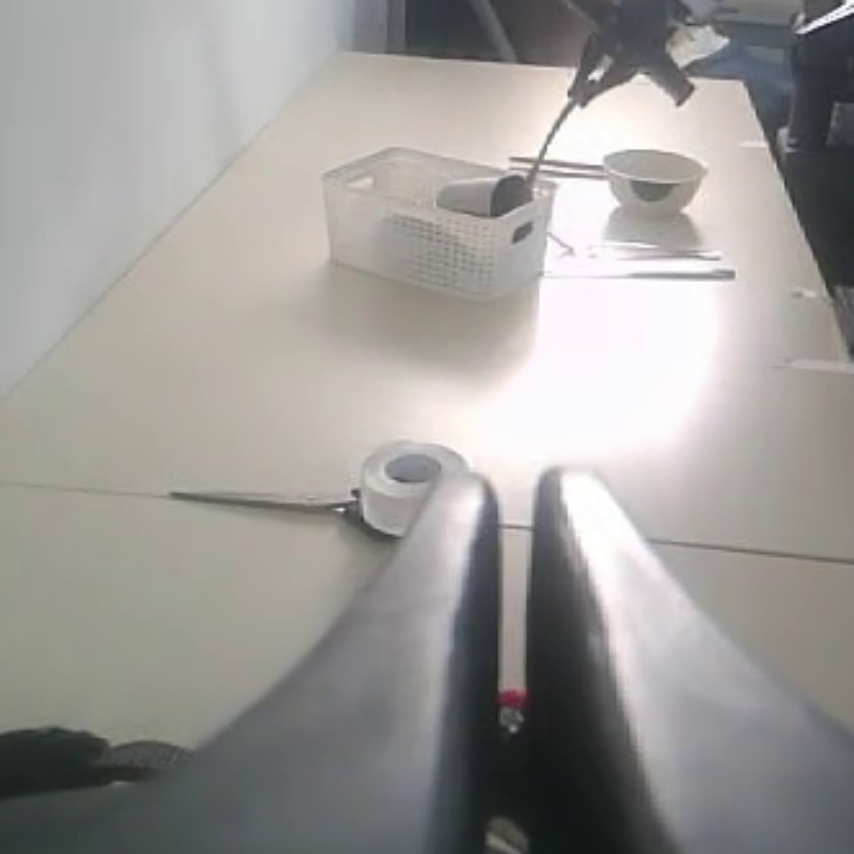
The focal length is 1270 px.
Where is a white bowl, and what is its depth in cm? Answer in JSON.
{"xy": [656, 181], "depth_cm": 126.9}
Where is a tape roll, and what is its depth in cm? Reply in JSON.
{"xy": [403, 473], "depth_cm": 77.5}
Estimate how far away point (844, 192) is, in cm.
135.3
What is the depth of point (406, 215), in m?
1.084
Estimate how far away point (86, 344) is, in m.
0.948
